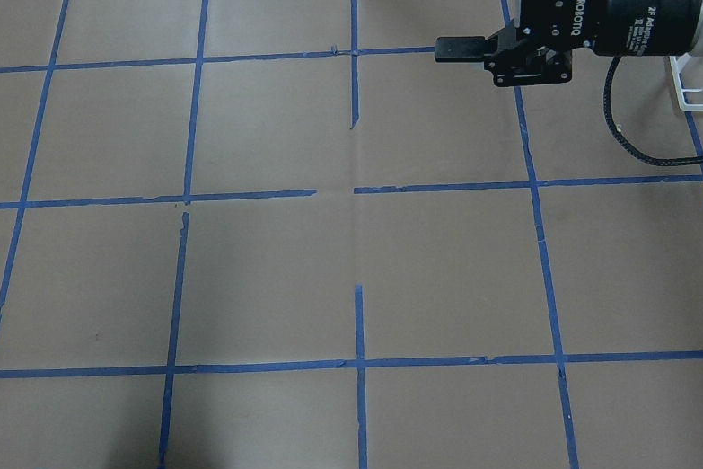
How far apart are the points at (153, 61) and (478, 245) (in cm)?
57.8
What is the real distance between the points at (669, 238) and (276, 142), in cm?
55.3
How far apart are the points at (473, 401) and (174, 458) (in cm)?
36.5
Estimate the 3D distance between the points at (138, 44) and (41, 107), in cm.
17.9
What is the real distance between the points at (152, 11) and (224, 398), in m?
0.64
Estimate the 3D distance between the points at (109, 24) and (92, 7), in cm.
4.7
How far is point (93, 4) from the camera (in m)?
1.05
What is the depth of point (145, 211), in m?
0.89
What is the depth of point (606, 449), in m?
0.73
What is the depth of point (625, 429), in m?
0.74
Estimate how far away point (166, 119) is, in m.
0.95
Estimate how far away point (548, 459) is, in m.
0.73
